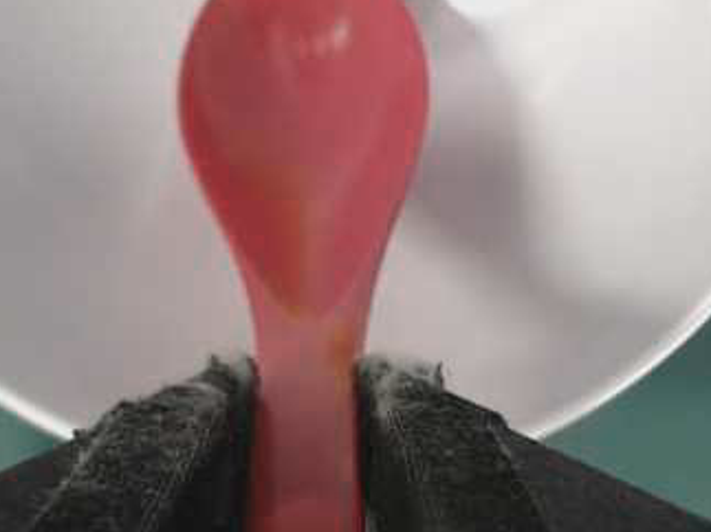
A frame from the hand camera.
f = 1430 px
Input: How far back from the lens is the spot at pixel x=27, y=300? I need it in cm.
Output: around 20 cm
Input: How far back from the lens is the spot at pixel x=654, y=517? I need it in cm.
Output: around 10 cm
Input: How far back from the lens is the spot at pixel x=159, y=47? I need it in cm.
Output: around 22 cm
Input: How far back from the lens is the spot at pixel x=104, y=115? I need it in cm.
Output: around 22 cm
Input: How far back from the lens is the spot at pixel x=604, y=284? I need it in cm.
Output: around 21 cm
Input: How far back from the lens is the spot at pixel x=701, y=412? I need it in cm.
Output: around 25 cm
